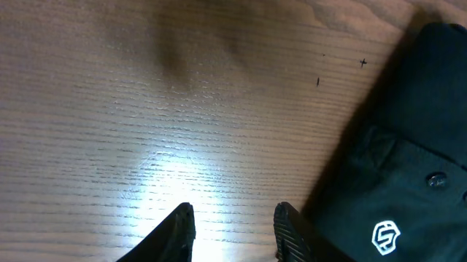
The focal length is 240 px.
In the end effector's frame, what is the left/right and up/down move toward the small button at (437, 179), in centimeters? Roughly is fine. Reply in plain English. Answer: To center the small button at (437, 179) on the tool axis, the gripper moves 13 centimeters to the right and 2 centimeters down.
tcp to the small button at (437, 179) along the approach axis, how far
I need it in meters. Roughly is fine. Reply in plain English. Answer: Along the tool axis, the small button at (437, 179) sits beyond the tool tip by 0.05 meters.
